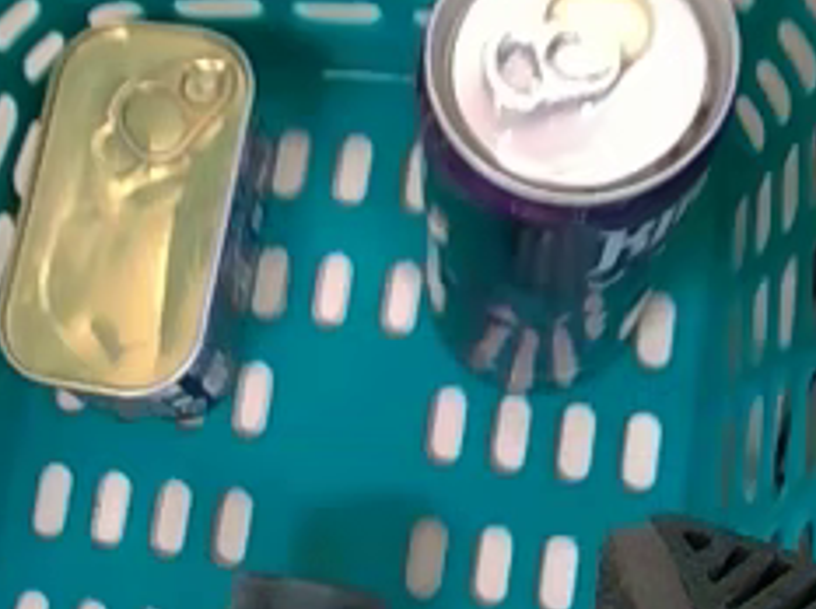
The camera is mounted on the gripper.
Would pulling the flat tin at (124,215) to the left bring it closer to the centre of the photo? No
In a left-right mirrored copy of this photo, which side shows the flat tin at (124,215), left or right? Right
